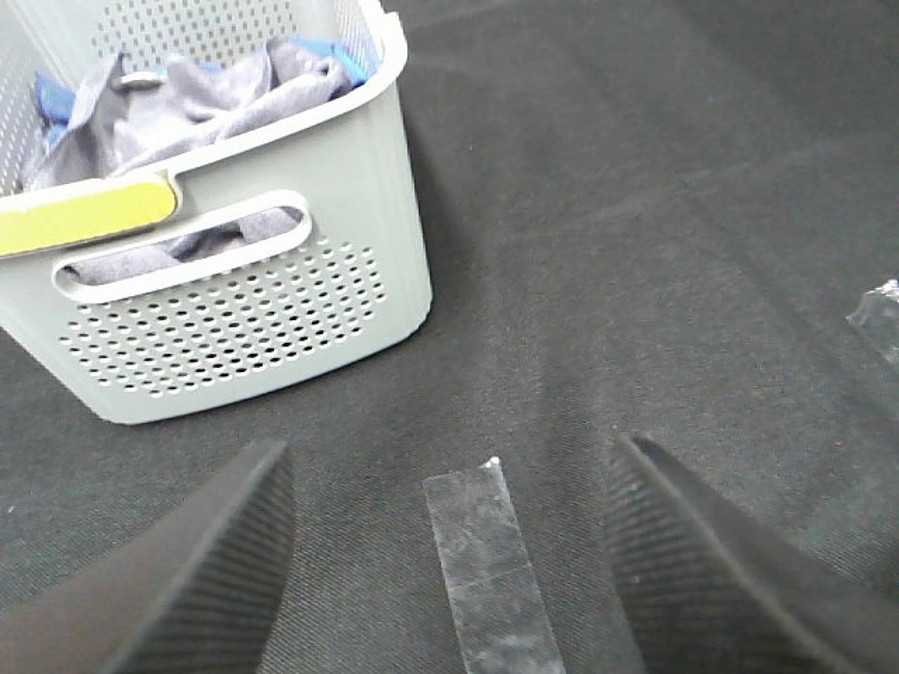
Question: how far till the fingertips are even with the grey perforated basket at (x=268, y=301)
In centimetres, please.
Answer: 25.2 cm.

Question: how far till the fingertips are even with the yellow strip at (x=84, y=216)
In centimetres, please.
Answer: 19.1 cm.

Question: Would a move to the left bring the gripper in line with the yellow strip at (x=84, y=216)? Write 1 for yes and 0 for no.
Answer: 1

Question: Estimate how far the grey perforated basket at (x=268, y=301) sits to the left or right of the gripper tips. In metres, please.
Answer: 0.093 m left.

